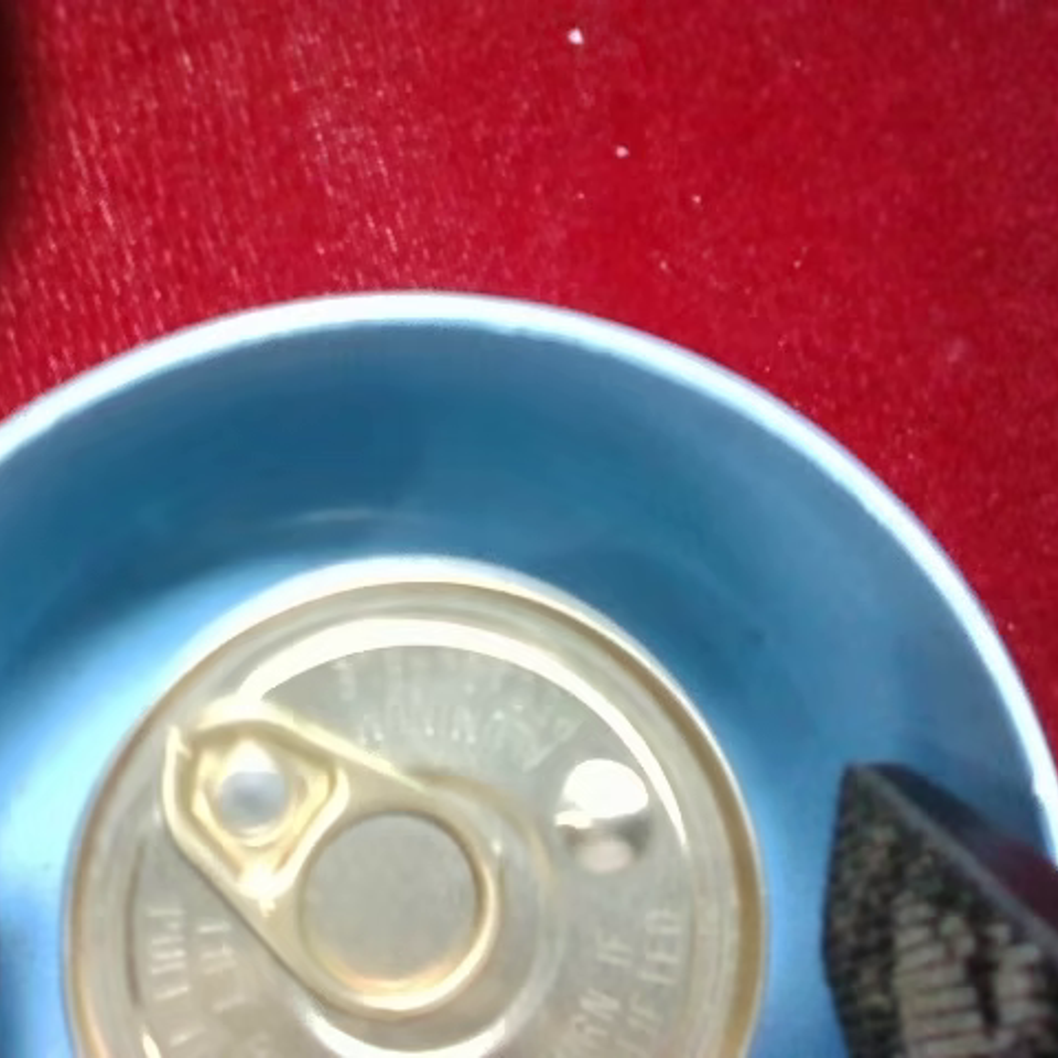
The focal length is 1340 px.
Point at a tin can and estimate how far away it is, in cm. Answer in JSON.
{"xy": [408, 862], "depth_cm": 14.8}
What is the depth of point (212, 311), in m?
0.16
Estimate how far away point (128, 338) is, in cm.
16.2
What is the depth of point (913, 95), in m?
0.17
